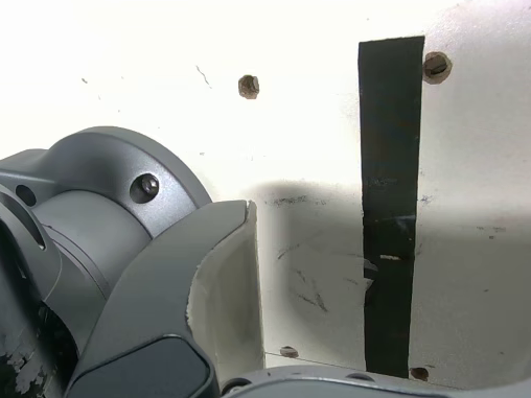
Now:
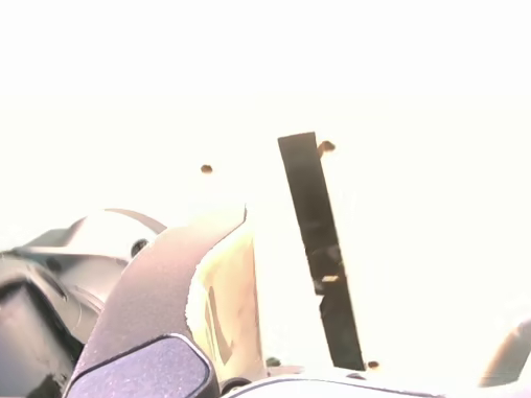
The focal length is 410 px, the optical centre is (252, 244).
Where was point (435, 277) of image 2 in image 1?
out of view
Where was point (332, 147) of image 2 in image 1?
[446, 66]
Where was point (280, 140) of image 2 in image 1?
[363, 46]
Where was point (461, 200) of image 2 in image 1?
out of view
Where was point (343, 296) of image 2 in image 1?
[403, 282]
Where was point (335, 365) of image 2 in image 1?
[367, 368]
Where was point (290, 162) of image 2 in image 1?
[372, 84]
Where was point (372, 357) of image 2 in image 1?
[421, 363]
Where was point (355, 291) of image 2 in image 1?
[421, 279]
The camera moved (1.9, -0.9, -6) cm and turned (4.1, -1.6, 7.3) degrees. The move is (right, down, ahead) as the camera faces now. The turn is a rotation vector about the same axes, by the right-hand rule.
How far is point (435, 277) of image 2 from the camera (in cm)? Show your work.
Same point in image 1: out of view, so can't triangulate
Estimated depth ≈ 20.3 cm
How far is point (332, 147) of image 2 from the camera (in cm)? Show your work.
Same point in image 1: (446, 66)
Lens distortion: small
With the camera's turn undone = (446, 66) rotated by (-4.1, 1.6, -7.3) degrees = (432, 75)
Disparity in x = 432 − 332 = 100 px
Pixels from centre = 432 − 252 = 180 px
Depth = (focal length × move right − pixels from centre × move ahead) / disparity = (410 × 1.9 − 180 × (-6)) / 100 = (779 − (-1080)) / 100 = 1859 / 100 = 18.6 cm
